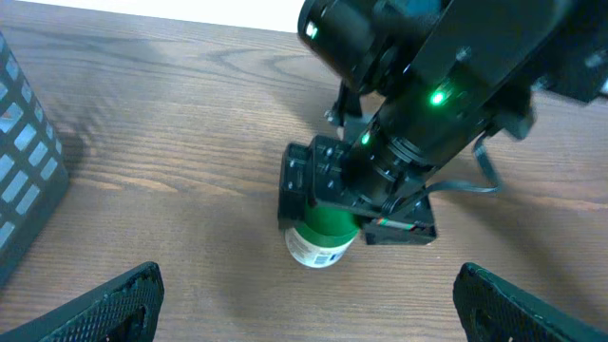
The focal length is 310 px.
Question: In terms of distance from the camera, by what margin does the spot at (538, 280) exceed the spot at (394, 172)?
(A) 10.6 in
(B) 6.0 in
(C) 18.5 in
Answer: B

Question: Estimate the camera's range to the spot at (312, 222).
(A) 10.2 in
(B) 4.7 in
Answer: A

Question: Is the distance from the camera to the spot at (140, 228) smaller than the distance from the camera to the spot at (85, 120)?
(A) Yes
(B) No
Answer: A

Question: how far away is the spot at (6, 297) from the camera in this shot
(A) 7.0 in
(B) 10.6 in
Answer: B

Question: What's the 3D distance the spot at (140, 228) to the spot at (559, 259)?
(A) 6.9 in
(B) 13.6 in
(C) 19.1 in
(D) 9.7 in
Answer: C

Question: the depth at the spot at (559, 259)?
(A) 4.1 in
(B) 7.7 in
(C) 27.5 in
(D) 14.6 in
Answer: D

